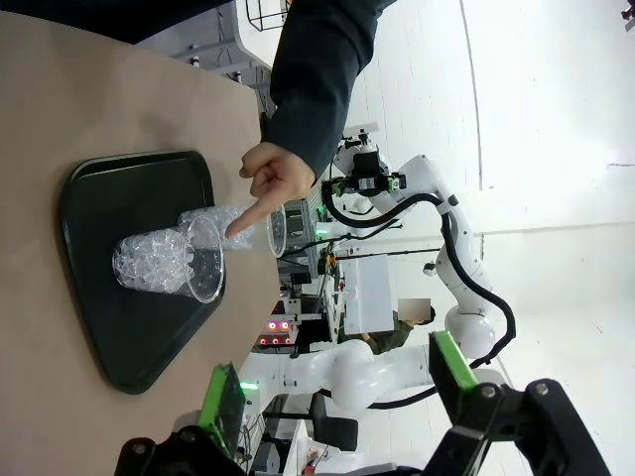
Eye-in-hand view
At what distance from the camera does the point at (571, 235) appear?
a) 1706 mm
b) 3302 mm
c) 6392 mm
b
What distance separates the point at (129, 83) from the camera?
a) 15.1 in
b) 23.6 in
a
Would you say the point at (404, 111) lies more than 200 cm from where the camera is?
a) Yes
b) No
a
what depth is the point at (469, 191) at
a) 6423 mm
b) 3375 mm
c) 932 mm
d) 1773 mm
b
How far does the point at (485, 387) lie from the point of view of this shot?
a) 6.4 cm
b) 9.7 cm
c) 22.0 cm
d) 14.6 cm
b
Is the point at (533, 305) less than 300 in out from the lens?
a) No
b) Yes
b
